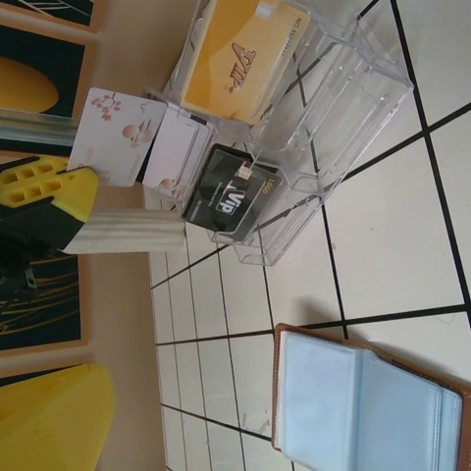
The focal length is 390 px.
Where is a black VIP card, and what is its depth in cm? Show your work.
Location: (233, 191)
Opposite edges: (199, 179), (264, 207)
Apparent size = √((264 − 199)² + (207 − 179)²) = 71 px
Actual size ≈ 5.6 cm
Distance = focal length × actual size ÷ apparent size = 390 × 5.6 ÷ 71 = 30.8 cm
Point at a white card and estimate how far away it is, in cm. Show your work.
Location: (120, 123)
Opposite edges: (78, 127), (148, 148)
Apparent size = √((148 − 78)² + (148 − 127)²) = 73 px
Actual size ≈ 5.1 cm
Distance = focal length × actual size ÷ apparent size = 390 × 5.1 ÷ 73 = 27.2 cm
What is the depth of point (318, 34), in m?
0.23
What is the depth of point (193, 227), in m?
0.52
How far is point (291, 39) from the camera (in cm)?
23.6
